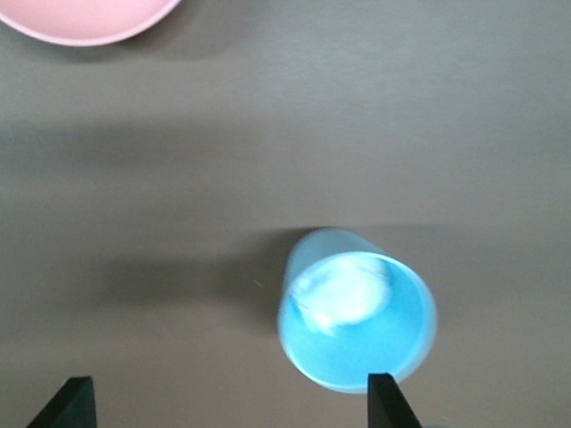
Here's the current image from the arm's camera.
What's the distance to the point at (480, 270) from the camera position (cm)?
Around 31.9 centimeters

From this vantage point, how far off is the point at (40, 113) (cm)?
Around 27.7 centimeters

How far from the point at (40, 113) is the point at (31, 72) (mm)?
Around 24 millimeters

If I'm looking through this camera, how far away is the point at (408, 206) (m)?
Around 0.305 meters

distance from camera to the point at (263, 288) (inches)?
Around 12.3 inches

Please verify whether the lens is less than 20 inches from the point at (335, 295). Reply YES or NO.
YES

